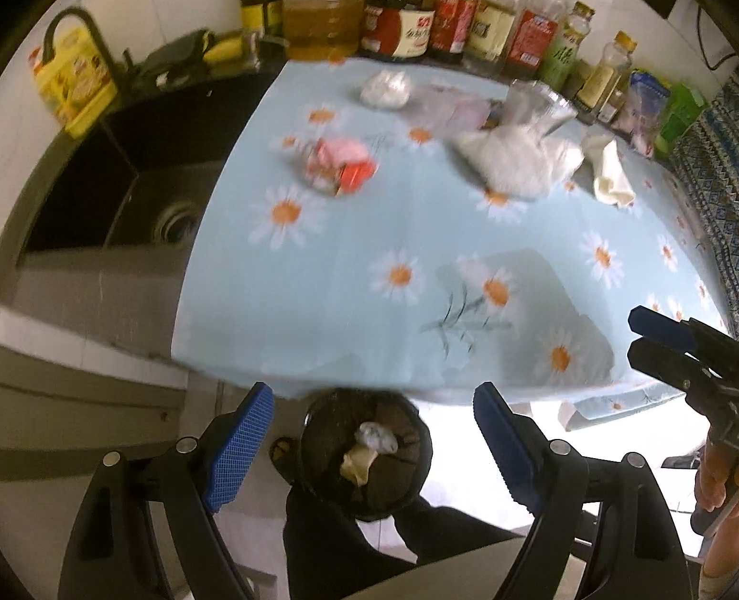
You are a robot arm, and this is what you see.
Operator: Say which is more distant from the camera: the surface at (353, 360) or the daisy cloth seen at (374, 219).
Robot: daisy cloth seen at (374, 219)
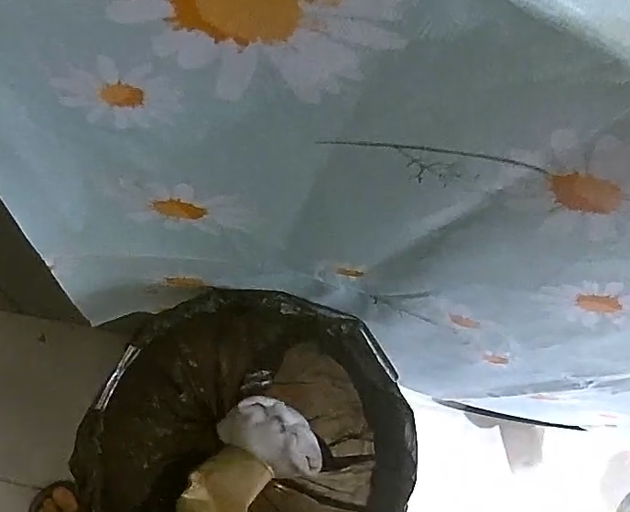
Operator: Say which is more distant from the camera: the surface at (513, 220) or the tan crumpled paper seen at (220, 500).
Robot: tan crumpled paper seen at (220, 500)
